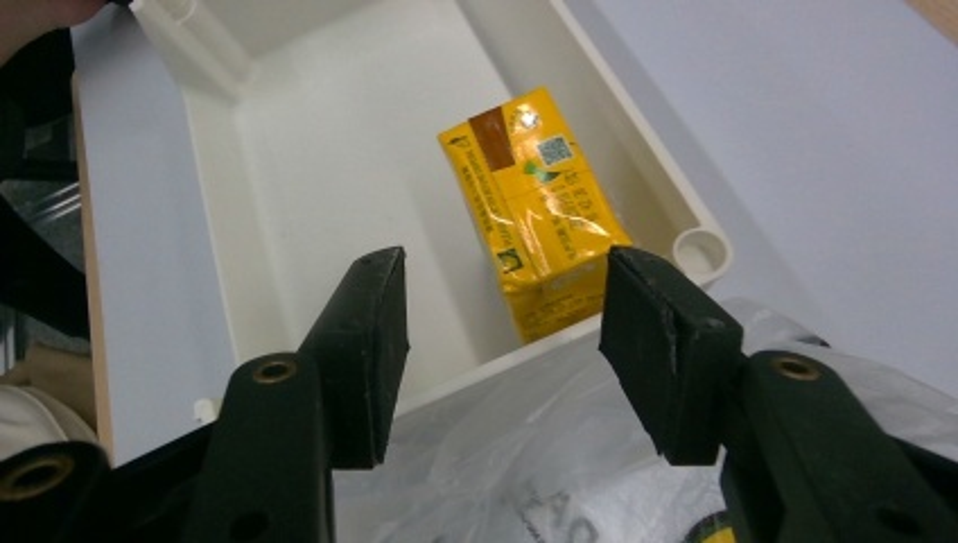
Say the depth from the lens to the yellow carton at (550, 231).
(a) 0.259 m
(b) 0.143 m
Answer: b
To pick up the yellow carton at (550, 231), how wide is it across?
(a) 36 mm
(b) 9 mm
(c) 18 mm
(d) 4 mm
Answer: a
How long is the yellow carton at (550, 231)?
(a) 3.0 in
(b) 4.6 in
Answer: a
